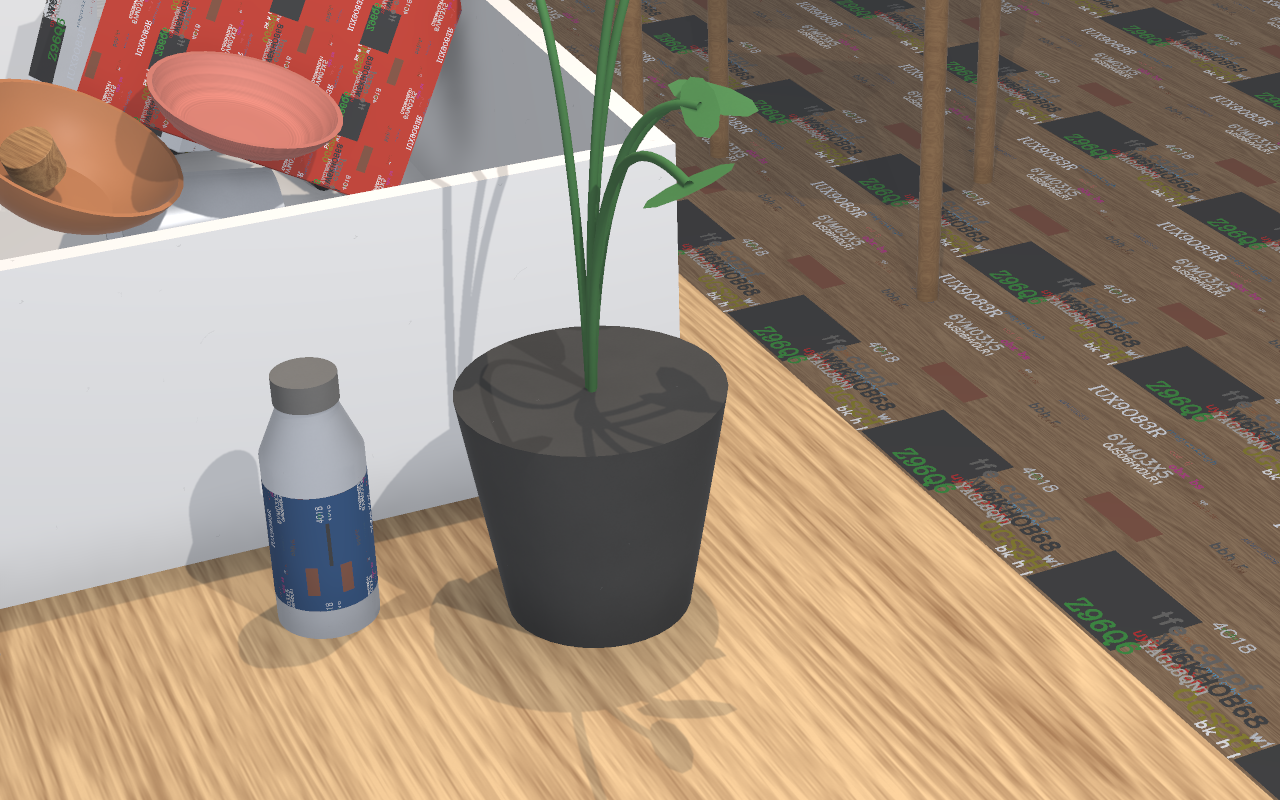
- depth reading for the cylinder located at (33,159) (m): 1.28
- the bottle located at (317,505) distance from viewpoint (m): 1.03
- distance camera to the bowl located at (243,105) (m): 1.35
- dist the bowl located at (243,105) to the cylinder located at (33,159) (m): 0.13
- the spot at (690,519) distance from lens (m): 1.04
